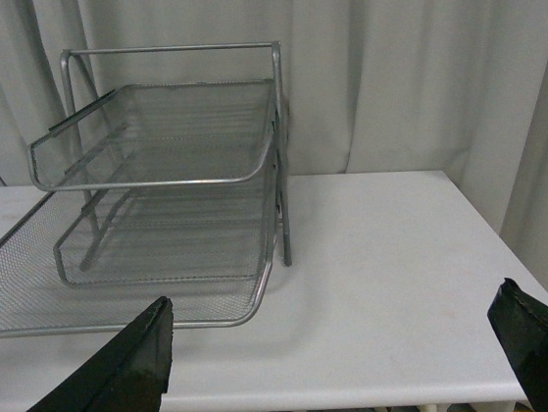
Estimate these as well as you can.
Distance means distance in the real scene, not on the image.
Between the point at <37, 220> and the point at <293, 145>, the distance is 43 centimeters.
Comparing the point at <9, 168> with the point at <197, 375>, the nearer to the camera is the point at <197, 375>.
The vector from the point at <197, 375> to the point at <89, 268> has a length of 25 centimeters.
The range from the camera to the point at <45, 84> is 65 centimeters.
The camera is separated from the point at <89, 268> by 54 centimeters.
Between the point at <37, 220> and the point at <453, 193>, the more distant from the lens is the point at <453, 193>.
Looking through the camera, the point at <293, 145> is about 72 centimeters away.
